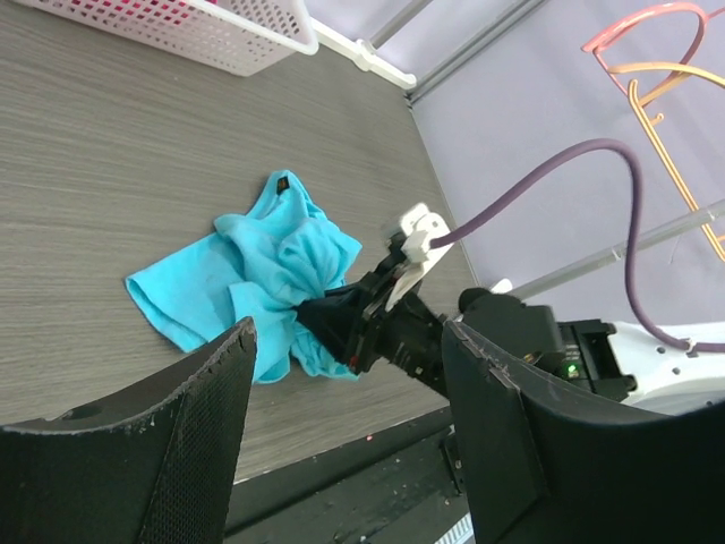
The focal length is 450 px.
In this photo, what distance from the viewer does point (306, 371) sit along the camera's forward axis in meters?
0.456

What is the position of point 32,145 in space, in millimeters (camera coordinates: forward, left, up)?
(357, 269, 105)

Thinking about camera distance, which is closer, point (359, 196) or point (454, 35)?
point (359, 196)

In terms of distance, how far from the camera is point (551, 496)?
71 mm

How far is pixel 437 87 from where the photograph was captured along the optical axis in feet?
3.512

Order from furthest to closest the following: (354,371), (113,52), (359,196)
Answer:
(359,196) > (113,52) > (354,371)

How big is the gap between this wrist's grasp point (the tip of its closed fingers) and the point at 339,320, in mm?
249

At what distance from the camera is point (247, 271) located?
0.424 meters

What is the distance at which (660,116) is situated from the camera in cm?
77.2

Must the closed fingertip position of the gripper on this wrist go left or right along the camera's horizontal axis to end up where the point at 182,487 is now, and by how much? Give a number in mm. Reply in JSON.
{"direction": "left", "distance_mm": 31}

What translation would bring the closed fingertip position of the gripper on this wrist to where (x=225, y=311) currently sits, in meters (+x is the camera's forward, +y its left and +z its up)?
(0.249, 0.120, -0.015)

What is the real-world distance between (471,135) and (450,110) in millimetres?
89

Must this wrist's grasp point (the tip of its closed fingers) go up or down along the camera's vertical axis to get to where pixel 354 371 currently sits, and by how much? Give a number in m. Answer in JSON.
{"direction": "down", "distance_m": 0.068}

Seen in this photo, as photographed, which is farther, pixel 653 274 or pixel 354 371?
pixel 653 274

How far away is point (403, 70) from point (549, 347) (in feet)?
2.988

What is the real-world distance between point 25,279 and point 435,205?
2.336 ft

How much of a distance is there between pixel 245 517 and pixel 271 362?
12.8 cm

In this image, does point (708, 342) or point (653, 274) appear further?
point (653, 274)

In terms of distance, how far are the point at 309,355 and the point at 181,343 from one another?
0.407 feet

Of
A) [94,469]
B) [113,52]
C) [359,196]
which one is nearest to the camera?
[94,469]

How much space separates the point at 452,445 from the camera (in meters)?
0.589

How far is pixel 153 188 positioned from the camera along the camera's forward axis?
1.391 ft

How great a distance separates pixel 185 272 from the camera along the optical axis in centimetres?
39.8

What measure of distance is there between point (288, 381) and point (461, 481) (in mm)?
289

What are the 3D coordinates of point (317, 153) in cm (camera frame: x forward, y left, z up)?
(66.0, 6.8, 17.9)

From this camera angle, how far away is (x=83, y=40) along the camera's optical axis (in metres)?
0.434

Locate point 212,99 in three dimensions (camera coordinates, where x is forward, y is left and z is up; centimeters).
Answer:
(53.8, 18.4, 21.3)
